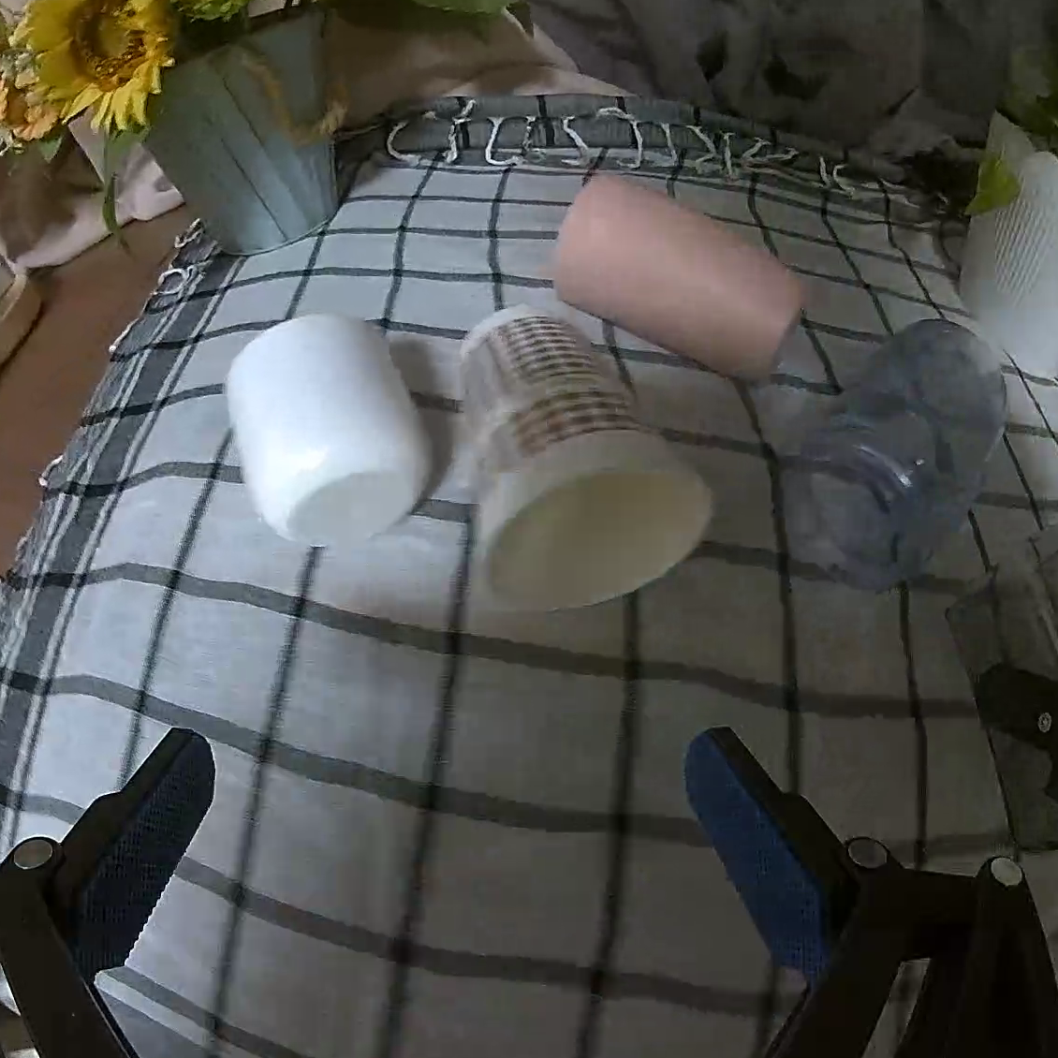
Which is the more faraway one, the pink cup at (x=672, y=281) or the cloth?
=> The pink cup.
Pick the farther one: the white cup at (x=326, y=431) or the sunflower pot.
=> The sunflower pot.
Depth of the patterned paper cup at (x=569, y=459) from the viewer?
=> Approx. 144mm.
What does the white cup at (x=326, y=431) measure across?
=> Approx. 63mm.
